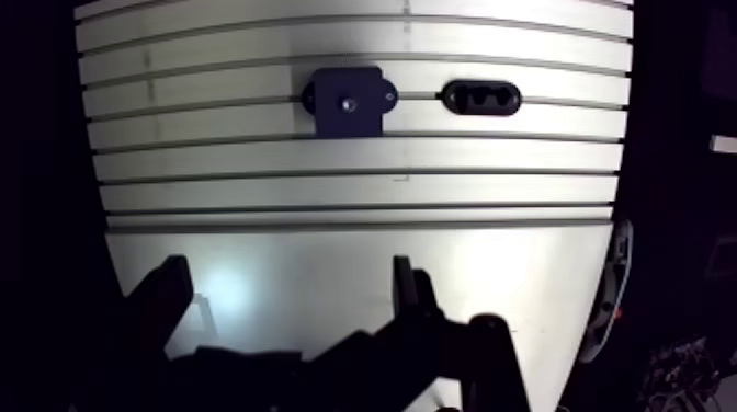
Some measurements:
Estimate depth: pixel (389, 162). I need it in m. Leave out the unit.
0.546

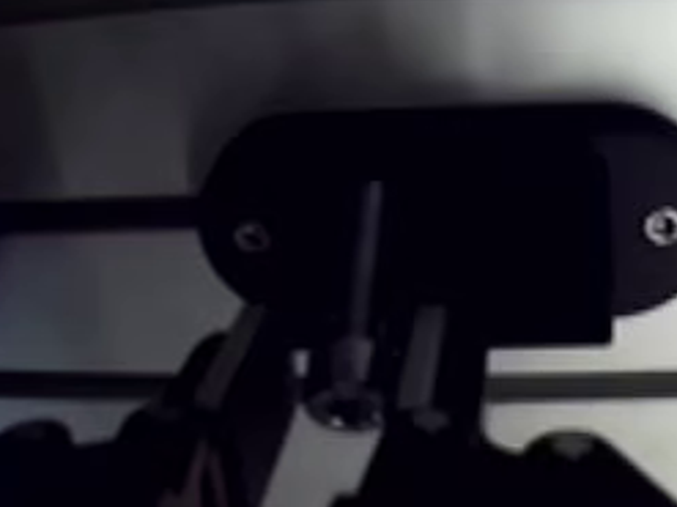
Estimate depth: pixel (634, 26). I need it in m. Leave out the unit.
0.182

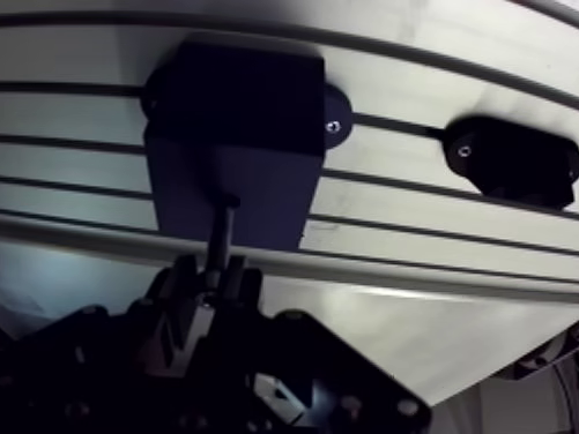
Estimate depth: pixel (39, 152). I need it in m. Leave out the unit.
0.281

